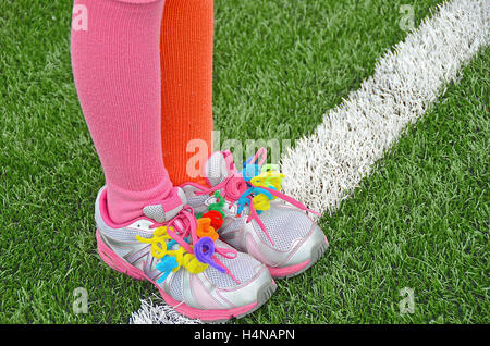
Before I do anything, I need to know how wide the pair of shoes is. (in centimetres) Number only. Answer: 18.0
With the gripper opened to 6 centimetres, will the pink and white sneaker at (x=182, y=260) fit between the fingers? True or false? Answer: false
The shoe sole at (x=176, y=304) — depth? (in centimetres) Number only. Answer: 95.5
If you measured straight from the pair of shoes at (x=215, y=241) to the shoe sole at (x=176, y=304) with a ruler, what would you get? (in centimetres) Number only. Answer: 8.3
